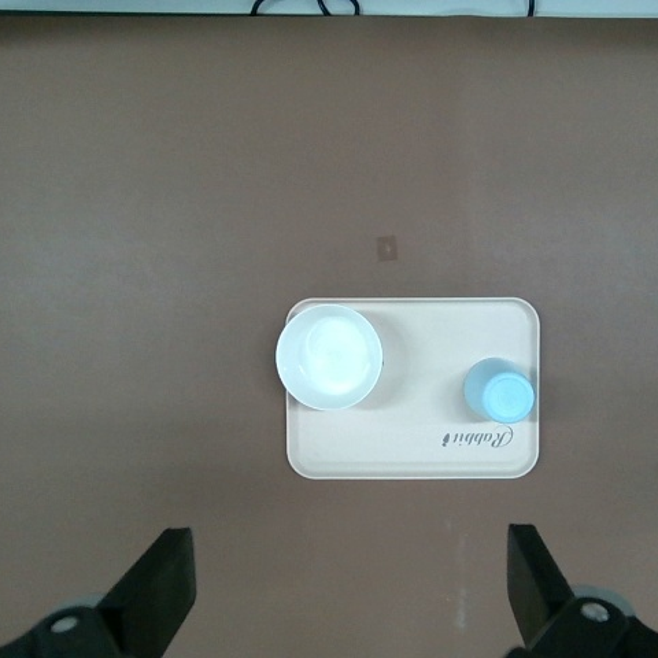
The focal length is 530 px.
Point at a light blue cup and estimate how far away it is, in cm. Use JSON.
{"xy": [499, 390], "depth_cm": 56.0}
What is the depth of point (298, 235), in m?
0.647
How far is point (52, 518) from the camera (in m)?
0.657
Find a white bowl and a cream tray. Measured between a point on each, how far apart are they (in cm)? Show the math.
White bowl: pixel (329, 357), depth ≈ 63.3 cm
Cream tray: pixel (424, 329), depth ≈ 64.8 cm
Offset in the image plane ≈ 11.8 cm
Depth offset = 64.8 − 63.3 = 1.5 cm
Distance = √(offset in the image plane² + depth offset²) = √(11.8² + 1.5²) = 11.9 cm
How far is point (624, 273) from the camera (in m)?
0.645
